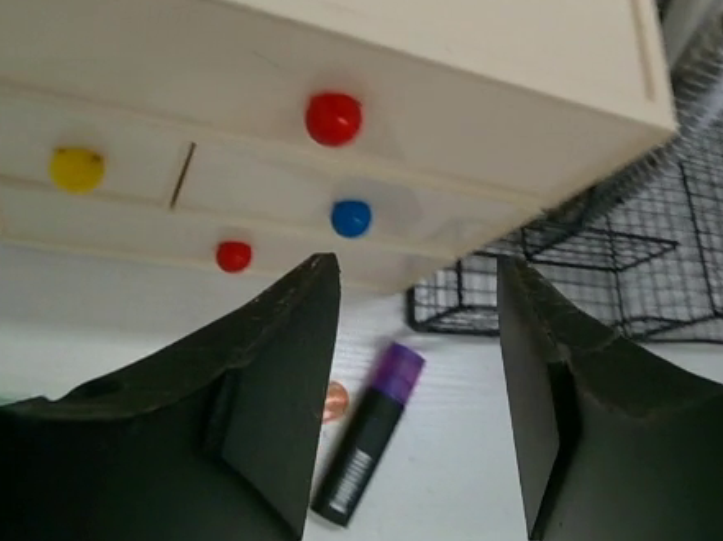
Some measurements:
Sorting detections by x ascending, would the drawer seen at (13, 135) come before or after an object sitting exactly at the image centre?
Before
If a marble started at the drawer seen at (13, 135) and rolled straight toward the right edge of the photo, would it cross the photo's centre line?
Yes
